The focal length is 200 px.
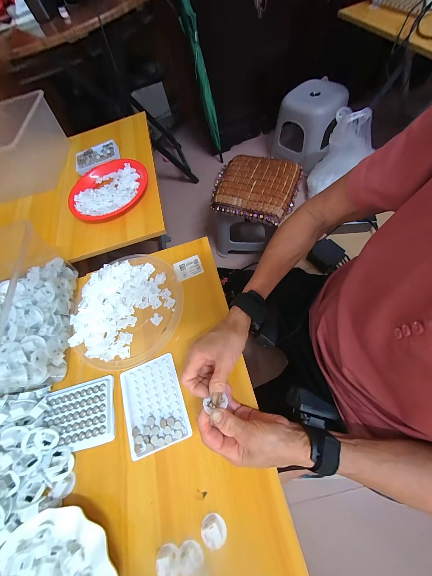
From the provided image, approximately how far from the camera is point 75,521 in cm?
27.8

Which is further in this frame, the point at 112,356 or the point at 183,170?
the point at 183,170

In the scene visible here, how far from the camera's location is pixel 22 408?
12.52 inches

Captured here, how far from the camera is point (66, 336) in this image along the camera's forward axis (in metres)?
0.397

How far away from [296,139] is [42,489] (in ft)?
5.114

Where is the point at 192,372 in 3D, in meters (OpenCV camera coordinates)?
(-0.033, 0.118, 0.285)

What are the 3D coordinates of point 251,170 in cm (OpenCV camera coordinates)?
(12.8, -42.5, 73.7)

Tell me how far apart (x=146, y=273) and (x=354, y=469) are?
17.33 inches

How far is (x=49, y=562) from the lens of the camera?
257 millimetres

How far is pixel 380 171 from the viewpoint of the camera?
0.746 feet

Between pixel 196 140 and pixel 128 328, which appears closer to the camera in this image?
pixel 128 328

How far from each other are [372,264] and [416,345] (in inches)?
3.93

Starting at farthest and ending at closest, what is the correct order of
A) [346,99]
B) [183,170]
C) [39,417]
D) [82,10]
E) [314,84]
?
1. [183,170]
2. [314,84]
3. [346,99]
4. [82,10]
5. [39,417]

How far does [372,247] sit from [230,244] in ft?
2.199

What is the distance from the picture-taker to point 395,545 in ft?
1.914

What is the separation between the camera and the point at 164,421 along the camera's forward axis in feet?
1.049

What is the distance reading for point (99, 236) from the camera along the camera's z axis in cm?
77.6

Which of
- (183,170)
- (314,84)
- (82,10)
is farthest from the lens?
(183,170)

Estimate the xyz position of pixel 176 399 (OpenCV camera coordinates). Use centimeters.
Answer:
(-6.4, 18.2, 33.3)

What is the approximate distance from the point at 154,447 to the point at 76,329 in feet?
0.835

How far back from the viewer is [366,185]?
24.1 cm

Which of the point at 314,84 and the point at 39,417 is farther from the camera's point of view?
the point at 314,84

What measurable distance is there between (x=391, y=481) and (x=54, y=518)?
0.430 m
